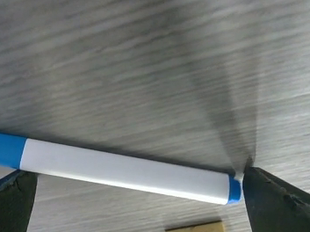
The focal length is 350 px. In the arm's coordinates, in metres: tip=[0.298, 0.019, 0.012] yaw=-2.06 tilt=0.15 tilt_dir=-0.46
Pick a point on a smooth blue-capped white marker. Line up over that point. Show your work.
Smooth blue-capped white marker: at (115, 169)
Going straight down, the gripper lands at: (143, 170)
Gap right in the image: about -0.012 m
Gap up in the image: about 0.007 m
Image right, in the arm's axes = (cos(yaw), sin(yaw)) = (cos(-2.06), sin(-2.06)) = (-0.470, -0.883)
Image up, in the arm's axes = (-sin(yaw), cos(yaw)) = (0.883, -0.470)
Move = gap right * image right + gap up * image up = -0.012 * (-0.470, -0.883) + 0.007 * (0.883, -0.470) = (0.012, 0.007) m
Target = tip + move = (0.298, 0.019) + (0.012, 0.007) = (0.310, 0.026) m
Distance to move = sqrt(0.012^2 + 0.007^2) = 0.014 m
Lined up to begin with (within 0.02 m)? 0.014 < 0.02, so yes
